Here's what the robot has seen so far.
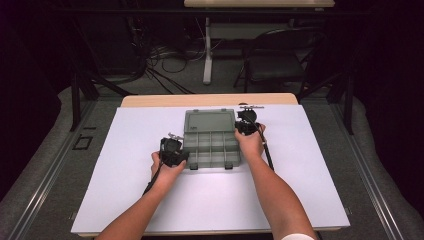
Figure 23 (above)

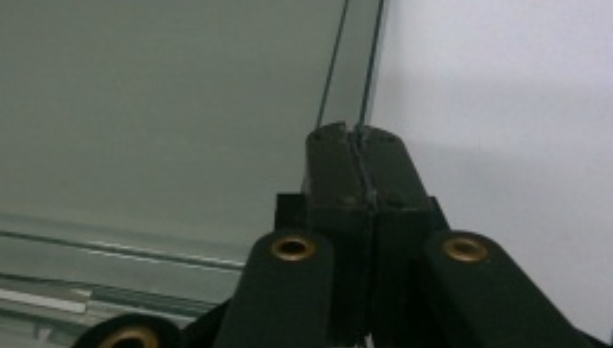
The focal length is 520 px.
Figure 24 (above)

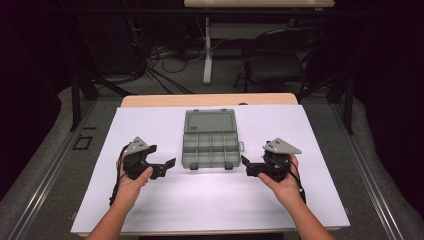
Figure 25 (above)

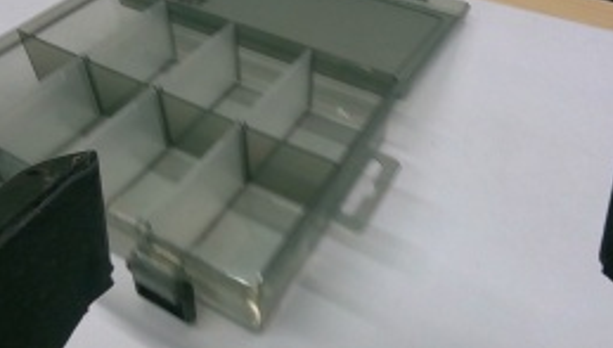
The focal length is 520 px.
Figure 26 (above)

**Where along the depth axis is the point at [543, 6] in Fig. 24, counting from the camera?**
Approx. 6.1 in.

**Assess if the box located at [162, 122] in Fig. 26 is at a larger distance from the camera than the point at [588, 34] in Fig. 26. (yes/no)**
No.

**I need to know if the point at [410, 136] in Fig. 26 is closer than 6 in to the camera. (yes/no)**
No.

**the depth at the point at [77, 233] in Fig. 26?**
Approx. 3.1 in.

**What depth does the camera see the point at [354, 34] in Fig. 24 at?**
Approx. 6.4 in.

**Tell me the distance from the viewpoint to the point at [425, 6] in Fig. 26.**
Approx. 14.3 in.

